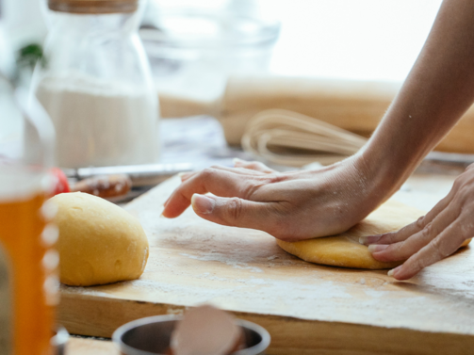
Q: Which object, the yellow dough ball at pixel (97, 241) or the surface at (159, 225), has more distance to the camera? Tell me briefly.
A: the surface at (159, 225)
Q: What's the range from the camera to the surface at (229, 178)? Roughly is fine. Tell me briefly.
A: Close to 737 mm.
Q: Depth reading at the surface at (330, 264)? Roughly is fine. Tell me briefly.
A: Close to 660 mm.
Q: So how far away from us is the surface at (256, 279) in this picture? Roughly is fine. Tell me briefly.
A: About 630 mm from the camera.
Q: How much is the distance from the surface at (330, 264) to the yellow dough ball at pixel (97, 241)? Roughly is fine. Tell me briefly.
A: About 185 mm.
